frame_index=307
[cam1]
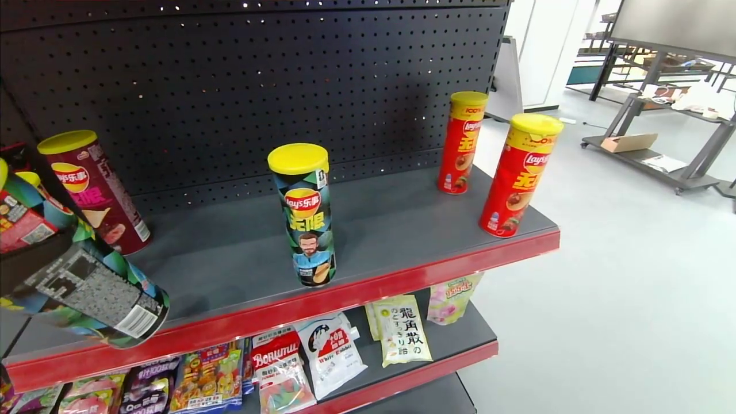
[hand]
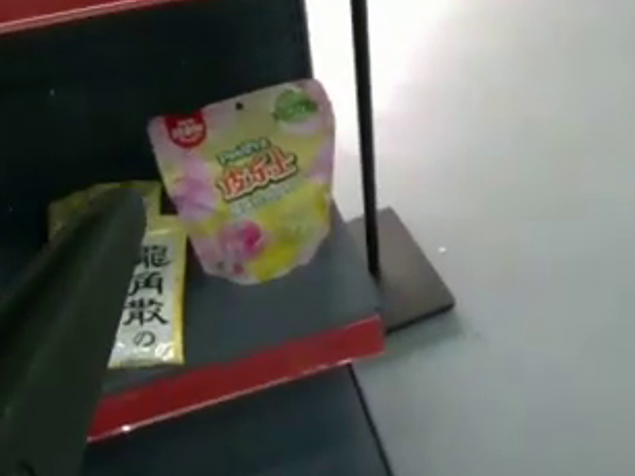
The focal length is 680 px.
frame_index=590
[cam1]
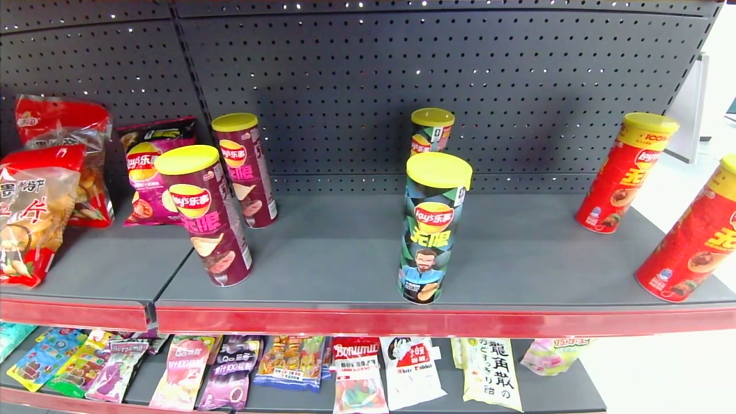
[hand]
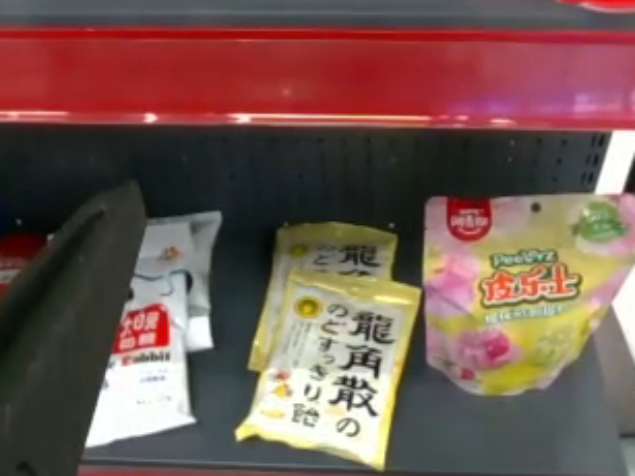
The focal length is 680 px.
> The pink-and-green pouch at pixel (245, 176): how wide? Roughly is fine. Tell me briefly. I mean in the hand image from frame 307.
About 160 millimeters.
